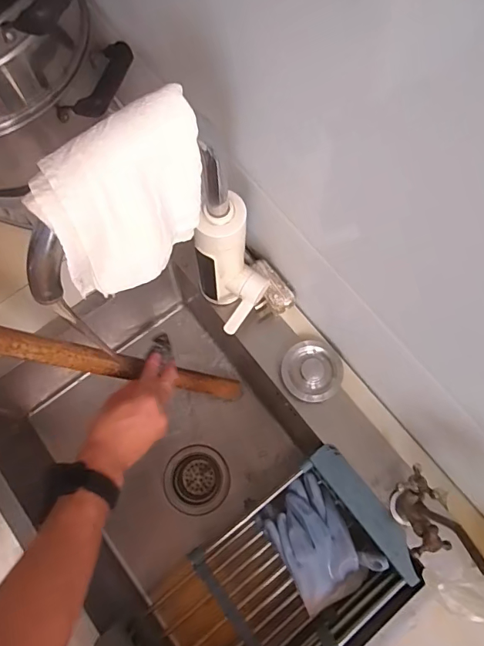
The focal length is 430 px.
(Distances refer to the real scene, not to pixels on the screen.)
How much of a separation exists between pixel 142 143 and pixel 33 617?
38.7cm

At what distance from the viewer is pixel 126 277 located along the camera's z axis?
31.7cm

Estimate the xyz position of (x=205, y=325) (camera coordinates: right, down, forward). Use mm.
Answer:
(-67, 5, 793)

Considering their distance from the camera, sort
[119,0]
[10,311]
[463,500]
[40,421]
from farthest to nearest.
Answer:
[40,421] > [10,311] > [463,500] > [119,0]

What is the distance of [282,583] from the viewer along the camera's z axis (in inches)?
23.78

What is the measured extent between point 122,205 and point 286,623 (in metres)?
0.588

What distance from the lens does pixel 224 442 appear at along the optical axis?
0.750m

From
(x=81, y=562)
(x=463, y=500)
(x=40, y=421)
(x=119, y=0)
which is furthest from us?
(x=40, y=421)

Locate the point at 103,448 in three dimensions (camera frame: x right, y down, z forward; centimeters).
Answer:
(-16.1, 14.5, 50.4)

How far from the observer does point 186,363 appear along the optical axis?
0.715m

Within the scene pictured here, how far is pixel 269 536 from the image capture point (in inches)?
23.33

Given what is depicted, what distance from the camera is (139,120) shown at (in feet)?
0.863

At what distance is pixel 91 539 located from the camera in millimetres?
424

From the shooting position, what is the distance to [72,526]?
1.389ft

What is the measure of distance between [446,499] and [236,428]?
33.9 centimetres

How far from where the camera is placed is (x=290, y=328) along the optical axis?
0.628 metres

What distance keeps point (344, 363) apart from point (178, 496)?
0.364m

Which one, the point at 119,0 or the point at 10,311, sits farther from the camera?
the point at 10,311

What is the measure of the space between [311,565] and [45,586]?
0.341m

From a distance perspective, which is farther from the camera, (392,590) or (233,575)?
(233,575)

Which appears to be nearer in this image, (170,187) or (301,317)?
(170,187)

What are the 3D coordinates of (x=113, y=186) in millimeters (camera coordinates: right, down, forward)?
(-77, -82, 262)

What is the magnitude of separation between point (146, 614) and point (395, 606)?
324mm
